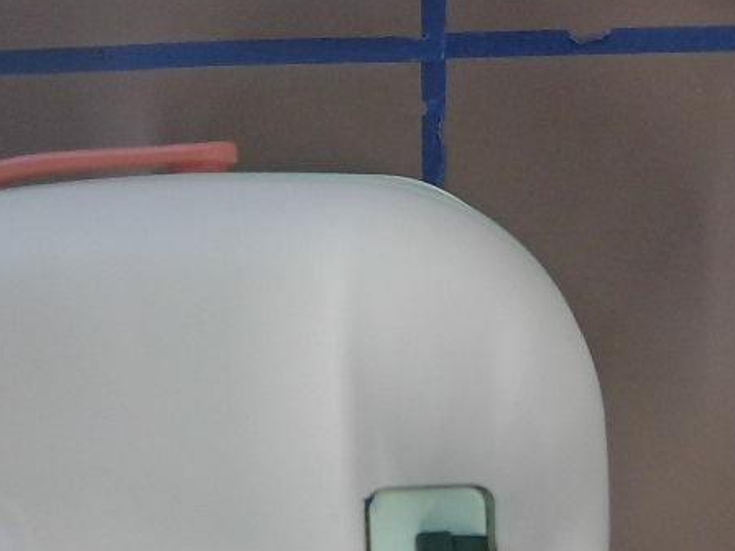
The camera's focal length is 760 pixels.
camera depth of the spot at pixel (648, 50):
0.300 meters.
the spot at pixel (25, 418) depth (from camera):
0.157 meters.
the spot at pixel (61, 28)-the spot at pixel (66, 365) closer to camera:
The spot at pixel (66, 365).
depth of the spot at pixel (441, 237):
0.157 meters.
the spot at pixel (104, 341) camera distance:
0.155 meters.
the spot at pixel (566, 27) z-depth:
0.302 meters.
